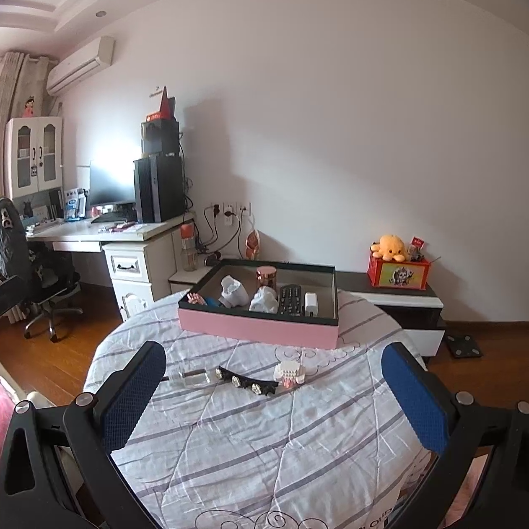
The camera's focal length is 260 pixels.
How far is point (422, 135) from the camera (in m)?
1.153
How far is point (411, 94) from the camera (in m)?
1.074
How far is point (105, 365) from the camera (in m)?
0.336
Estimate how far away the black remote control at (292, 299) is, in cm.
49.9
